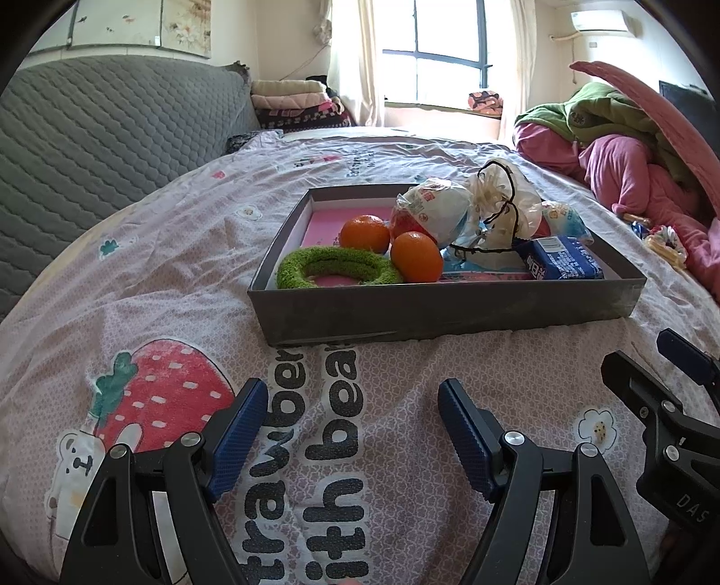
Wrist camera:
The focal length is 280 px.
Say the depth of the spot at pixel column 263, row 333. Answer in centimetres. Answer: 15.8 centimetres
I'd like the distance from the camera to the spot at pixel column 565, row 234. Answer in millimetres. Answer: 193 millimetres
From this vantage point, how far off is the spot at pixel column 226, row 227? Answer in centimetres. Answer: 28.2 centimetres
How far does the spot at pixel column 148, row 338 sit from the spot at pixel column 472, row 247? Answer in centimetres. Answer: 24.9 centimetres
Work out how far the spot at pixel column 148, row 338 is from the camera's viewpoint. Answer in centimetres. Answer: 15.1 centimetres
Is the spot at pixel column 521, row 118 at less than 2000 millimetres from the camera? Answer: Yes
